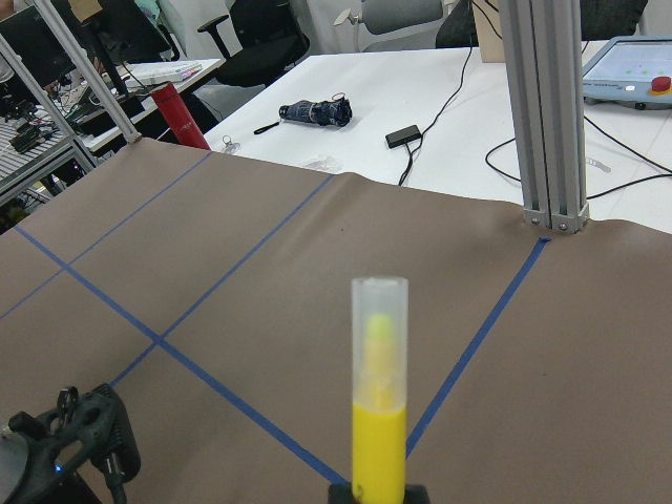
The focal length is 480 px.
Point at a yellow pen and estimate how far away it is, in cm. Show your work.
Pixel: (379, 298)
Opposite edges: (353, 390), (405, 390)
Size in pixels = 405 - 353 = 52 px
Physical size ≈ 1.5 cm
Depth = focal length * physical size / size in pixels = 480 * 1.5 / 52 = 13.8 cm
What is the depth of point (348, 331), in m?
0.579
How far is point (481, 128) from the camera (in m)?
1.000
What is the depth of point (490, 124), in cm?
99.7
